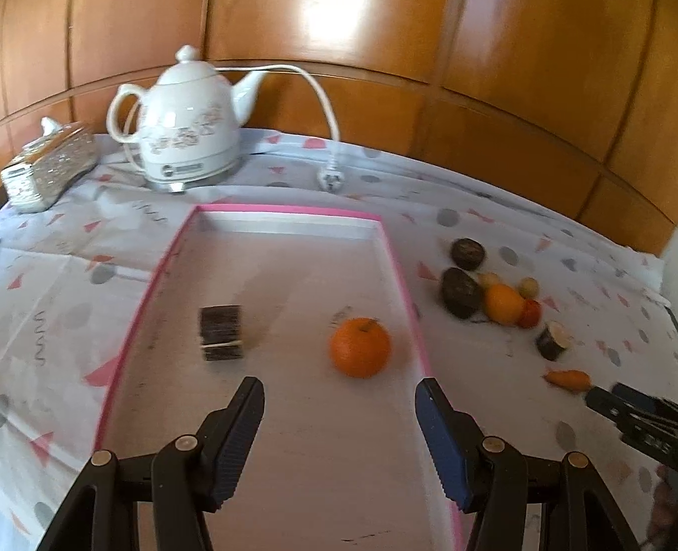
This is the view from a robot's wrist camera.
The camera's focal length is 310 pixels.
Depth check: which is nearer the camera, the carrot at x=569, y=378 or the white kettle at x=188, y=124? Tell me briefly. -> It's the carrot.
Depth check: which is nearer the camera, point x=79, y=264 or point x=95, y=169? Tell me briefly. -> It's point x=79, y=264.
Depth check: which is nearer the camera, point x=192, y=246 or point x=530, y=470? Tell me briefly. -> It's point x=530, y=470.
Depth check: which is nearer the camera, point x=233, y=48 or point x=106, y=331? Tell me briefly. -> It's point x=106, y=331.
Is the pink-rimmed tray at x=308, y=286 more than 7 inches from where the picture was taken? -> yes
